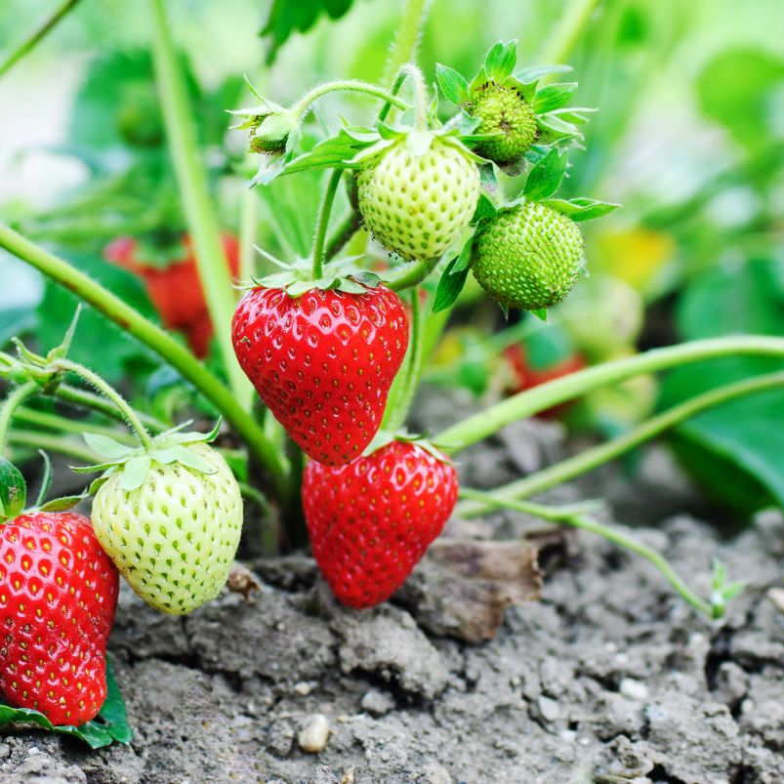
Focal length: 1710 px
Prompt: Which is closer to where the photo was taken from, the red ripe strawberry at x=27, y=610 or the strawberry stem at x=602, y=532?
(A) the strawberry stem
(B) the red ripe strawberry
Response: B

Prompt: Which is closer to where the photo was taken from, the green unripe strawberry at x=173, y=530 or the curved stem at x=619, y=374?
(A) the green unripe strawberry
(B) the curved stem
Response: A

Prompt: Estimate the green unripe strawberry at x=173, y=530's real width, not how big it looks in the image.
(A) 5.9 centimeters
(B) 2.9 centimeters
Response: B

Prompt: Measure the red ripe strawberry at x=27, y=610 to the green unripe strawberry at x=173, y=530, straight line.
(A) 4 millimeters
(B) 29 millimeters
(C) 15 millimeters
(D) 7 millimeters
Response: B

